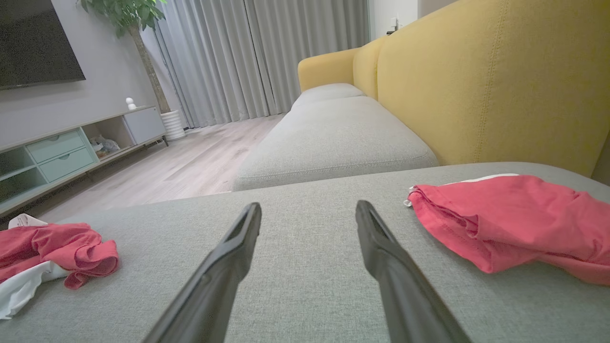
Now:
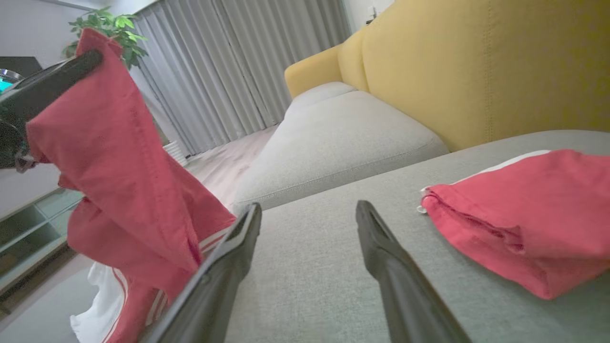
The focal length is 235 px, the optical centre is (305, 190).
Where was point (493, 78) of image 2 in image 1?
[489, 108]
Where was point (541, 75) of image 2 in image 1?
[531, 114]
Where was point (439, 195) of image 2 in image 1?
[423, 192]
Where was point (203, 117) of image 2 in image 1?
[209, 93]
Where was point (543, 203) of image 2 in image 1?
[501, 208]
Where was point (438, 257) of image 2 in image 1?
[413, 238]
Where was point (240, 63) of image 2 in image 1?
[256, 45]
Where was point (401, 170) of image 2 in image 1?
[395, 172]
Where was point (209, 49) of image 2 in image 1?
[227, 25]
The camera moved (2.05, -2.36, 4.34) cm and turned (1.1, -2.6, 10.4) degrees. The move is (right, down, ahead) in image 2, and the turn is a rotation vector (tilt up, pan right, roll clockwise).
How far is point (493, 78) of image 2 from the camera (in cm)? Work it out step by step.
Same point in image 1: (489, 108)
Lens distortion: small
Corrected for the turn = (489, 108) rotated by (-1.1, 2.6, -10.4) degrees = (487, 77)
Shift in x = 487 − 493 = -6 px, too small to triangulate
Depth ≈ 41.8 cm
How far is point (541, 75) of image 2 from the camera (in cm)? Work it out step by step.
Same point in image 1: (531, 114)
Lens distortion: too large to triangulate
Depth ≈ 39.4 cm
